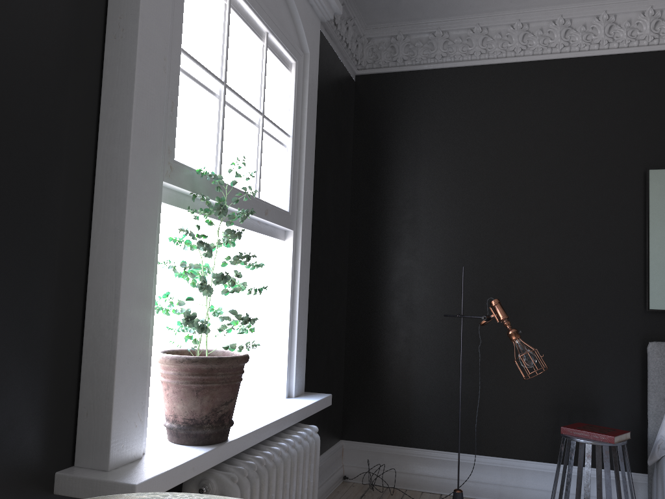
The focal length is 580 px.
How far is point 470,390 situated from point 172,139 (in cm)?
334

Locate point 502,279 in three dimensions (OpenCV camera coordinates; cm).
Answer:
(137, 15, 463)

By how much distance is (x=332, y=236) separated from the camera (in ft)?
15.0

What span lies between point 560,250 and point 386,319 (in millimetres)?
1498

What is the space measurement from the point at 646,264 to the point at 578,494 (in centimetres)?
175

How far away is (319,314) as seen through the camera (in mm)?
4278

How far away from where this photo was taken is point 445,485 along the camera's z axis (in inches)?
181

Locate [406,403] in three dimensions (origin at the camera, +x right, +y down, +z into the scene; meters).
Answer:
(0.62, 1.18, 4.77)

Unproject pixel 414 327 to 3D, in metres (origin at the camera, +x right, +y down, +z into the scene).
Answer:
(0.68, 0.56, 4.81)

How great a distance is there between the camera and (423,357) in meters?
4.76

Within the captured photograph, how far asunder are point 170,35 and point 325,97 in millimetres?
2258

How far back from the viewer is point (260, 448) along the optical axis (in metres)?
2.60

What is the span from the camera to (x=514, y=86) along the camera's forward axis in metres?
4.73

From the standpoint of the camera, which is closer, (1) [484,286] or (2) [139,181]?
(2) [139,181]

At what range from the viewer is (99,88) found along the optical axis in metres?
1.96

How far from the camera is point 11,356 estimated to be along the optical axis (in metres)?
1.63

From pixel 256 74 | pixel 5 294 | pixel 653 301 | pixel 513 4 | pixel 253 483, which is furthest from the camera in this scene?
pixel 513 4

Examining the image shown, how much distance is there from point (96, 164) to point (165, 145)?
29 cm

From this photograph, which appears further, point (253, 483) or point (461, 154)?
point (461, 154)

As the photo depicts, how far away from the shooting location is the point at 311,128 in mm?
3625

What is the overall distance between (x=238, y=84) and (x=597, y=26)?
3.23 metres

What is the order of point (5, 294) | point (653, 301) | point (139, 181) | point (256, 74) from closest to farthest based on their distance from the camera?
point (5, 294) → point (139, 181) → point (256, 74) → point (653, 301)

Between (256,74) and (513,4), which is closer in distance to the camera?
(256,74)
